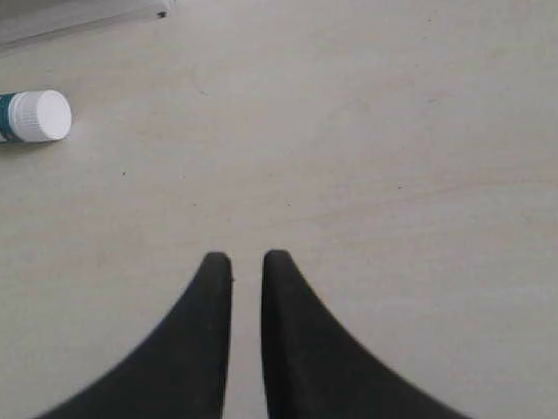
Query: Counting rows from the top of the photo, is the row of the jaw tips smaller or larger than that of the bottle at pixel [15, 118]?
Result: The row number is larger for the jaw tips.
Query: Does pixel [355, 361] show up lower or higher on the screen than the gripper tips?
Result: Pixel [355, 361] is lower in the picture.
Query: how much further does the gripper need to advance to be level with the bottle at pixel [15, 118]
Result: About 240 mm.
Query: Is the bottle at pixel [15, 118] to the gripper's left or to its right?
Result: Going by the photo, left.
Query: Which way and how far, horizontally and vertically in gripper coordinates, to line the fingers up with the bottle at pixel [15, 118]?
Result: Go 159 mm to the left and 30 mm down.
